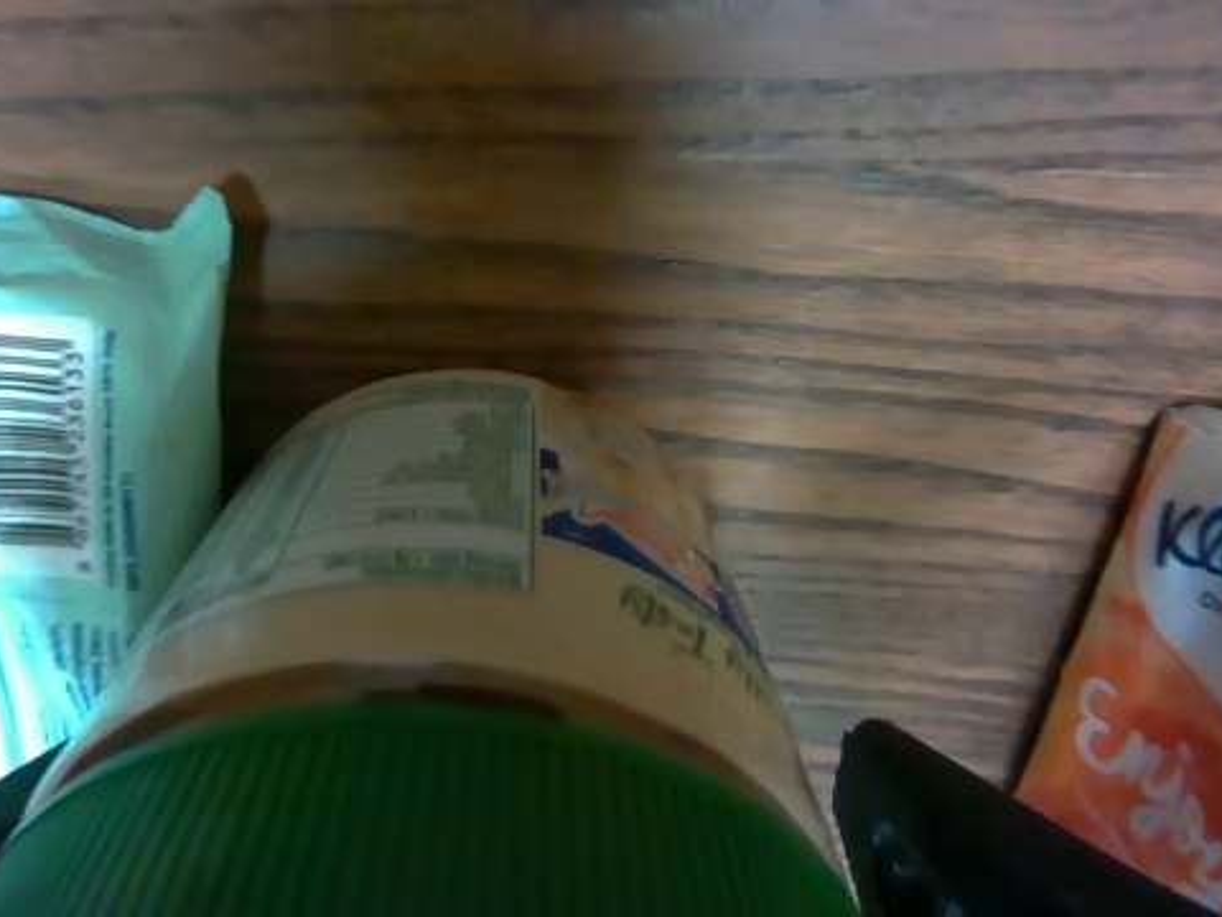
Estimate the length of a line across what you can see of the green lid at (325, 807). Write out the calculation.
Real size: about 4.7 cm
Edge pixels: (49, 807), (759, 807)
Size in pixels = 759 - 49 = 710 px
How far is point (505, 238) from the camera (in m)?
0.098
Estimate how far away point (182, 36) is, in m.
0.089
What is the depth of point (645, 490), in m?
0.090
